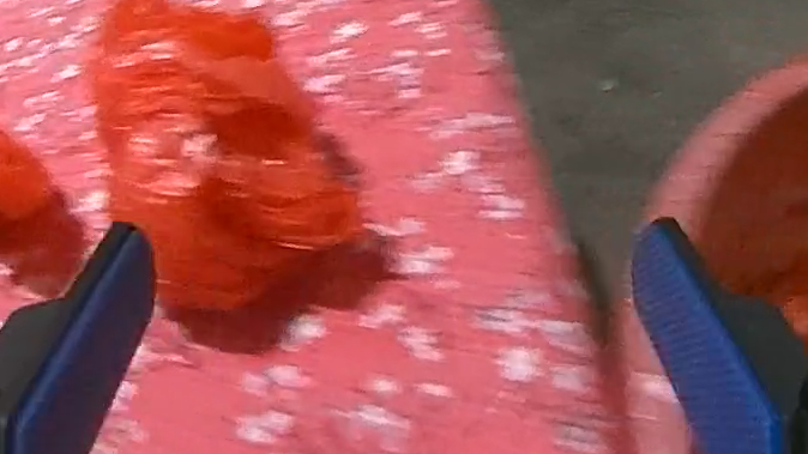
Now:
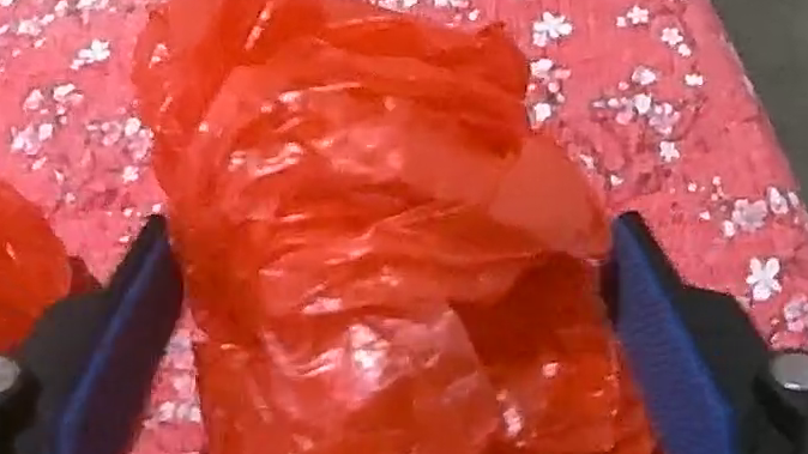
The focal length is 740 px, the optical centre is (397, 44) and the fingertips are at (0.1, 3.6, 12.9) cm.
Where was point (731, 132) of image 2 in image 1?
[456, 82]
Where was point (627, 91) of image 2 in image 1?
[388, 63]
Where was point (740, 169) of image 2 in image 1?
[454, 102]
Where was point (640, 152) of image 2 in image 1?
[387, 96]
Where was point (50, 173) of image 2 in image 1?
[40, 140]
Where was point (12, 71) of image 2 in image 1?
[15, 88]
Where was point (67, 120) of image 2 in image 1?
[50, 111]
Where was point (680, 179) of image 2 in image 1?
[410, 110]
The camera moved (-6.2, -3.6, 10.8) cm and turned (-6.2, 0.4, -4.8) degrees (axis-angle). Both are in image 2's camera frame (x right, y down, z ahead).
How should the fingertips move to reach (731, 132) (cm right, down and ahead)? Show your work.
Same point in image 1: (456, 82)
Lens distortion: too large to triangulate
Depth by eye ≈ 16.9 cm
Right of the camera ≈ 8.3 cm
Down from the camera ≈ 2.2 cm
Offset = (right, down, depth) - fingertips = (8.3, 2.2, 16.9) - (0.1, 3.6, 12.9) = (8.2, -1.4, 4.0) cm
If I closed now, would that point be between the fingertips? no
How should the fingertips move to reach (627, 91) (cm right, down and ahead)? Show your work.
Same point in image 1: (388, 63)
Lens distortion: small
With the camera's turn undone = (388, 63) rotated by (6.2, -0.4, 4.8) degrees = (385, -18)
Disparity in x = 385 - 627 = -242 px
Pixels from centre = 385 - 397 = -12 px
Depth = (focal length * move right - pixels from centre * move ahead) / disparity = (740 * (-6.2) - (-12) * 10.8) / (-242) = (-4588 - (-129.6)) / (-242) = -4458.4 / (-242) = 18.4 cm
Right of the camera ≈ 5.9 cm
Down from the camera ≈ 1.2 cm
Offset = (right, down, depth) - fingertips = (5.9, 1.2, 18.4) - (0.1, 3.6, 12.9) = (5.8, -2.4, 5.5) cm
If I closed now, would that point be between the fingertips? no
